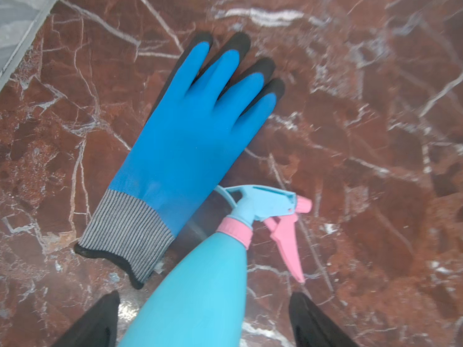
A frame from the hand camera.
### Using the camera on the wrist, should the hand be nudged up or down to point right at the spray bottle located at (183, 332)?
Down

### Using the camera on the wrist, should the hand be nudged up or down to point right at the glove located at (208, 115)?
Up

### Where does the spray bottle located at (183, 332) sit laterally compared with the fingertips? (in mm) Roughly is fine.
12 mm to the left

### Give the straight-line distance between the pink nozzle located at (304, 204) and the tool tip. (in mm) Roughly is fine.
145 mm

### depth of the glove located at (208, 115)
(in mm) Roughly is fine.
195 mm

